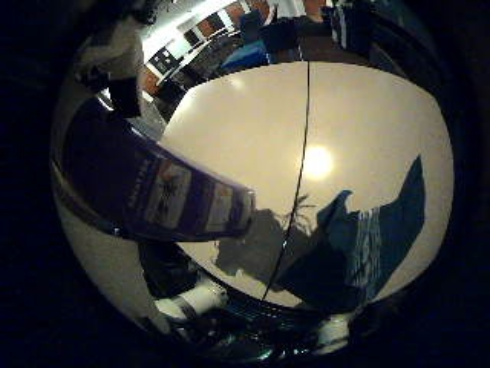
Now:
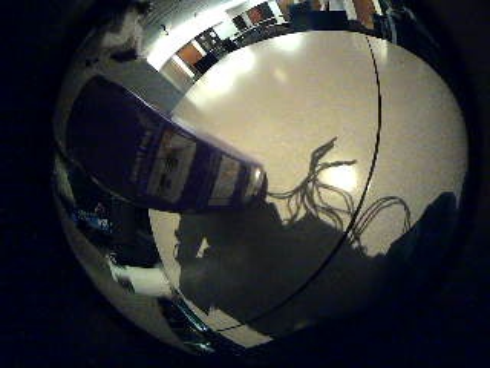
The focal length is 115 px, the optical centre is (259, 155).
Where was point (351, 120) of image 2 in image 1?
[290, 165]
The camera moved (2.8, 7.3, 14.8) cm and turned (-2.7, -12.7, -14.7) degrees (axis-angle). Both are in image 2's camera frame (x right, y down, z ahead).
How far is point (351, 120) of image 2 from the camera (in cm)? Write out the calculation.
Same point in image 1: (290, 165)
Lens distortion: too large to triangulate
Depth ≈ 9.4 cm
